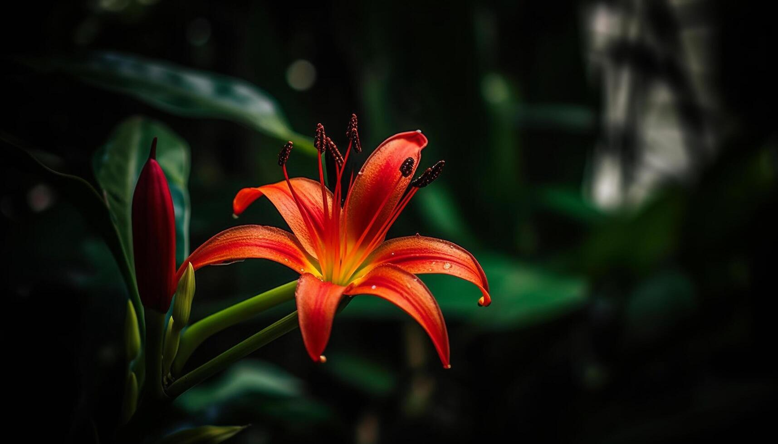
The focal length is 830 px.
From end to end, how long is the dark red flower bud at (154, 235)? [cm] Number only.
6.4
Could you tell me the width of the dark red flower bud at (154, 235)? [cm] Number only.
1.6
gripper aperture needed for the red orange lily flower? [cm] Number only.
10.5
